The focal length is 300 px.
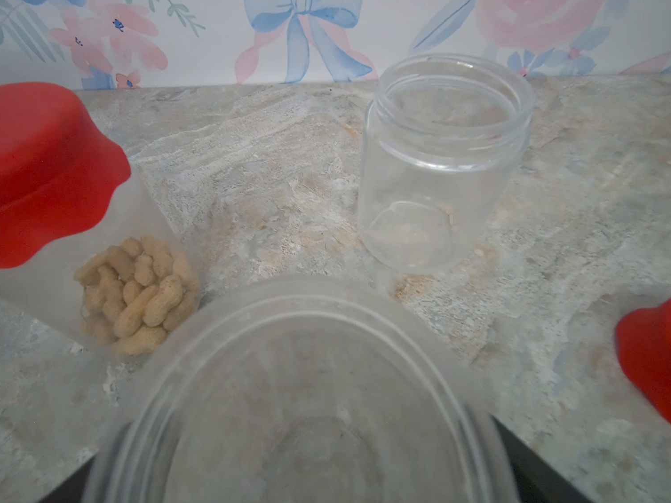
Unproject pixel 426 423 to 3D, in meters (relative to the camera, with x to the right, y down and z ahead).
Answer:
(0.048, 0.085, 0.161)

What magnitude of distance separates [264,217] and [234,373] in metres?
0.12

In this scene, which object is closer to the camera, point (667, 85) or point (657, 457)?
point (657, 457)

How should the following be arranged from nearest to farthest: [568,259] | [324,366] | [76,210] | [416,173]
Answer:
[76,210], [416,173], [324,366], [568,259]

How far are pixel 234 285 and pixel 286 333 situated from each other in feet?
0.17

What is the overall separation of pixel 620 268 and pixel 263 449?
258 millimetres

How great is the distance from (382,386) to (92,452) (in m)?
0.16

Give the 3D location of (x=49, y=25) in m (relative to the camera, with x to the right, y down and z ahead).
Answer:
(-0.376, -0.278, 0.368)

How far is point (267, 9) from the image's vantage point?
0.36 m

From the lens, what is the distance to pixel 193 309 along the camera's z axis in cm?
19.1

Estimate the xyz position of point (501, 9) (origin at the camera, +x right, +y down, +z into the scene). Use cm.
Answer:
(19.6, -26.9, 36.4)

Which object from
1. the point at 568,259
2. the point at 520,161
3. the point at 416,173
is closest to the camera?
the point at 416,173

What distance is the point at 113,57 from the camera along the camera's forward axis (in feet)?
1.30

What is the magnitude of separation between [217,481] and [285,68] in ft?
1.42

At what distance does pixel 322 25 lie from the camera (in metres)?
0.37

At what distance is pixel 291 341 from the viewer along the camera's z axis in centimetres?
18.7

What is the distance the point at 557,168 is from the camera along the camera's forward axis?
0.920 ft

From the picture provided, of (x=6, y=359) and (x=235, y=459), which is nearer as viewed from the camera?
(x=235, y=459)

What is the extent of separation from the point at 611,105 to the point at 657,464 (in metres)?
0.34

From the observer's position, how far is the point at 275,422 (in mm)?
161

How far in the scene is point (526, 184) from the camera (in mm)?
268

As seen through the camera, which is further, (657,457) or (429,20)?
(429,20)

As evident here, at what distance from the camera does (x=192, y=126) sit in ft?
1.09
